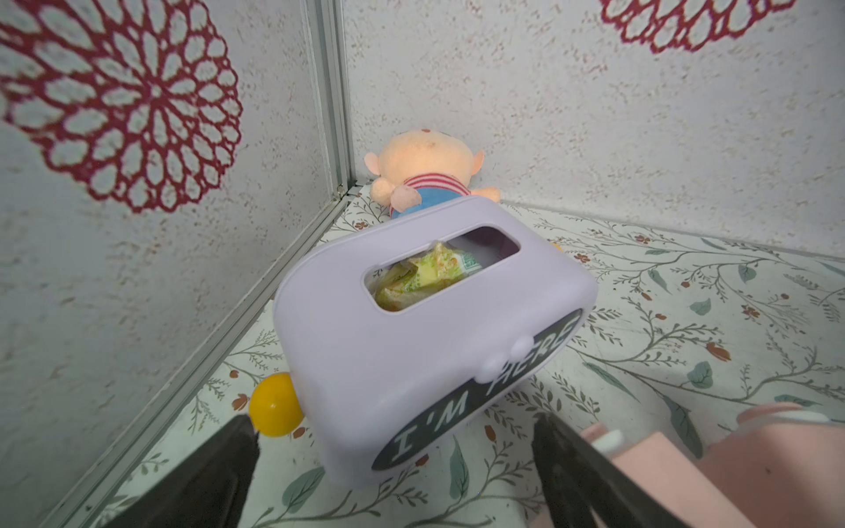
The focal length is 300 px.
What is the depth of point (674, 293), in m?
0.28
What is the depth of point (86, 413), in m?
0.22
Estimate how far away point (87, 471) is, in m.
0.21
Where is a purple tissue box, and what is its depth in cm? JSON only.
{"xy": [412, 329], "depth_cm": 13.2}
